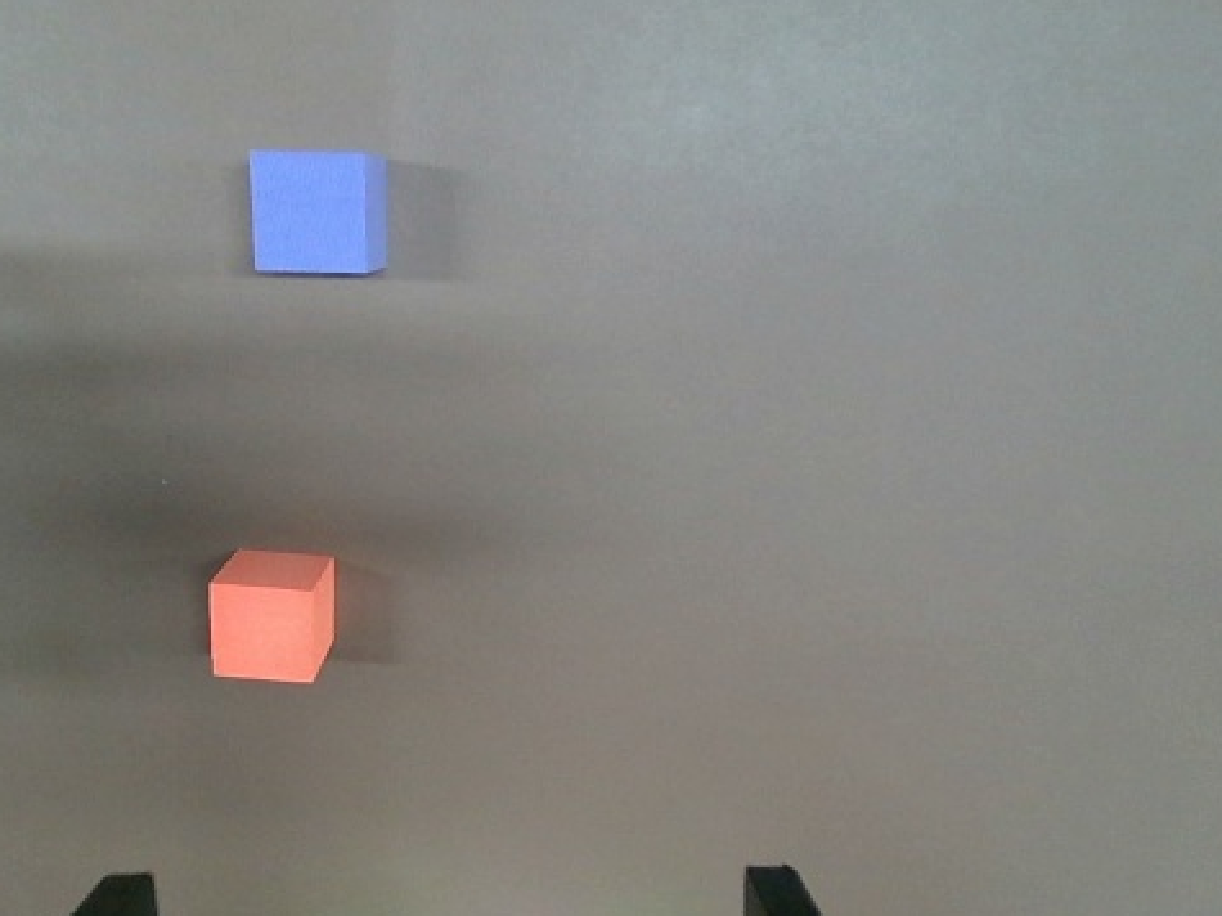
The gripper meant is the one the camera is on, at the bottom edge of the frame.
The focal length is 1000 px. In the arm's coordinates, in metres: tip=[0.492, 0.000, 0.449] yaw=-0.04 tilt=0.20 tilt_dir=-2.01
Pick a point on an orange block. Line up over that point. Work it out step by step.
Orange block: pixel (271, 618)
Spot straight below the gripper: (552, 395)
Offset right in the image ≈ -0.164 m
Offset up in the image ≈ -0.123 m
Image right, in the arm's axes = (cos(yaw), sin(yaw)) = (cos(-0.04), sin(-0.04)) = (0.999, -0.040)
Image up, in the arm's axes = (-sin(yaw), cos(yaw)) = (0.040, 0.999)
Move = offset right × image right + offset up × image up = -0.164 × (0.999, -0.040) + (-0.123) × (0.040, 0.999) = (-0.169, -0.116) m
Target = tip + move = (0.492, 0.000) + (-0.169, -0.116) = (0.323, -0.116) m
Length of the move = √((-0.169)² + (-0.116)²) = 0.205 m
Already lined up (within 0.02 m)? 0.205 ≥ 0.02, so no
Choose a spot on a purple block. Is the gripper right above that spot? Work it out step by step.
Purple block: pixel (320, 214)
Spot straight below the gripper: (552, 395)
Offset right in the image ≈ -0.117 m
Offset up in the image ≈ 0.105 m
Image right, in the arm's axes = (cos(yaw), sin(yaw)) = (cos(-0.04), sin(-0.04)) = (0.999, -0.040)
Image up, in the arm's axes = (-sin(yaw), cos(yaw)) = (0.040, 0.999)
Move = offset right × image right + offset up × image up = -0.117 × (0.999, -0.040) + 0.105 × (0.040, 0.999) = (-0.113, 0.110) m
Target = tip + move = (0.492, 0.000) + (-0.113, 0.110) = (0.379, 0.110) m
Length of the move = √((-0.113)² + 0.110²) = 0.158 m
Lined up (within 0.02 m)? 0.158 ≥ 0.02, so no
